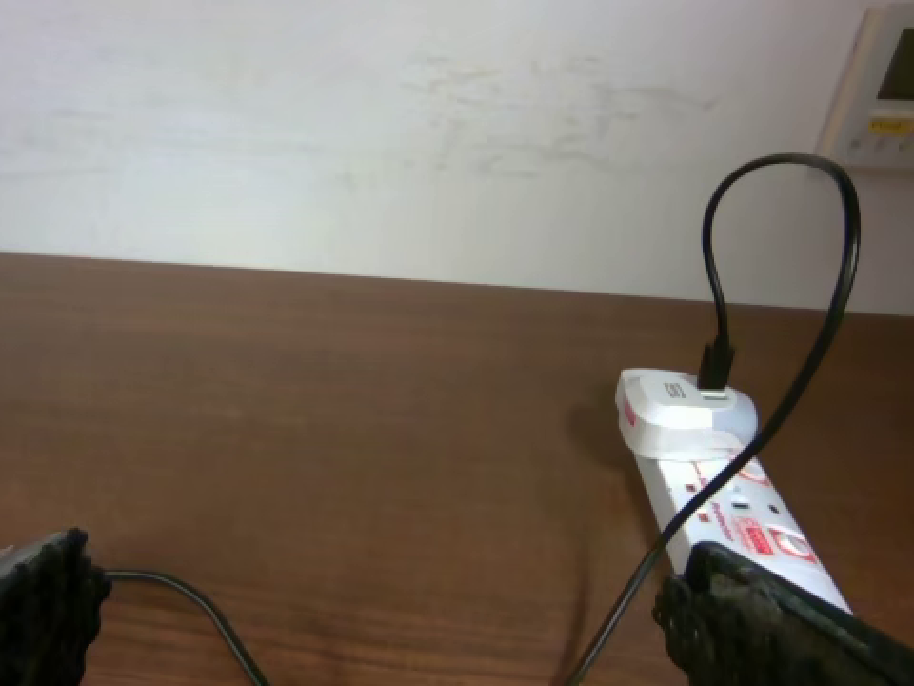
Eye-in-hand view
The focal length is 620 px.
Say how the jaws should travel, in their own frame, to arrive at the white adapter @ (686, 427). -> 6.4 in right, 4.5 in down and 8.7 in forward
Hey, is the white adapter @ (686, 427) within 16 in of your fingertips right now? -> yes
